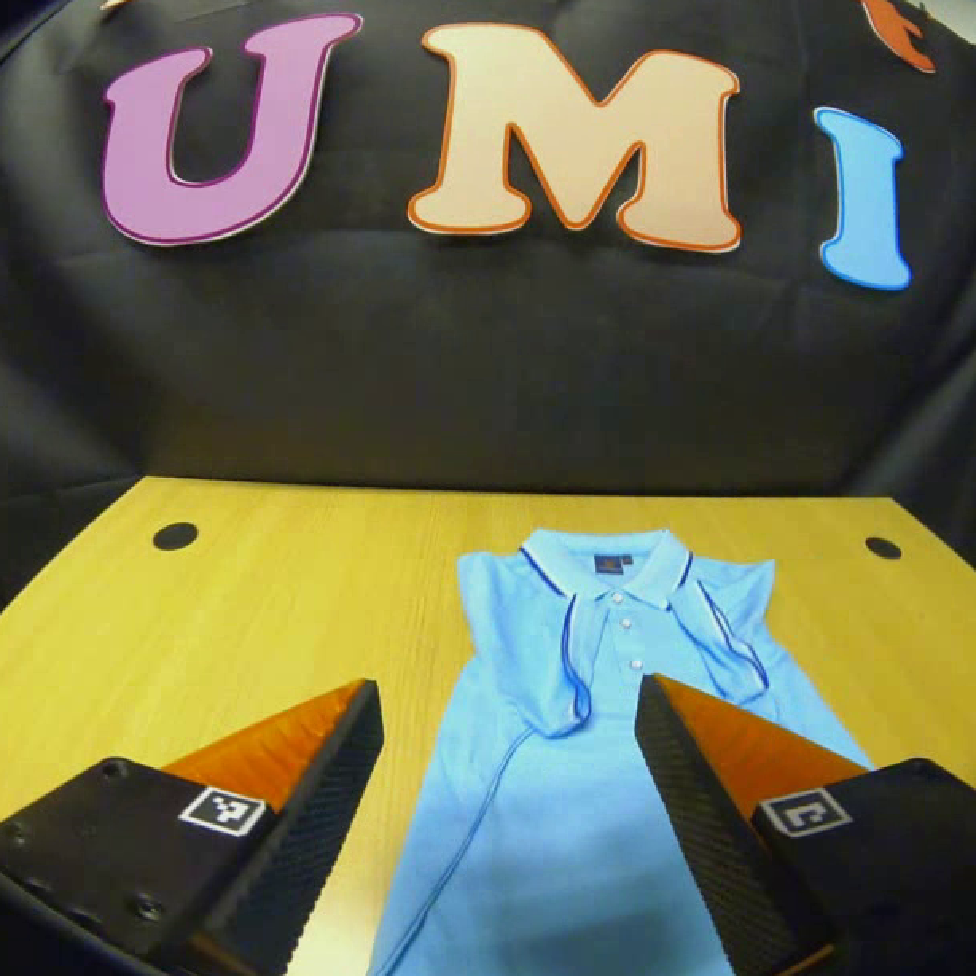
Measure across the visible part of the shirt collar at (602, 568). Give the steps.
True span ≈ 14.2 cm
Edges: (533, 568), (686, 570)
Span in the image = √((686 - 533)² + (570 - 568)²) = 153 px
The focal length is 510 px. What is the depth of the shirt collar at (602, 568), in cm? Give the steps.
Depth = focal length · true span / span in the image = 510 · 14.2 / 153 = 47.3 cm
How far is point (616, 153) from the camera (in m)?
0.38
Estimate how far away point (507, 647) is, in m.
0.35
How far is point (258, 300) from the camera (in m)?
0.43
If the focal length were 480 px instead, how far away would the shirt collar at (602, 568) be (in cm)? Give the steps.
Depth = focal length · true span / span in the image = 480 · 14.2 / 153 = 44.5 cm
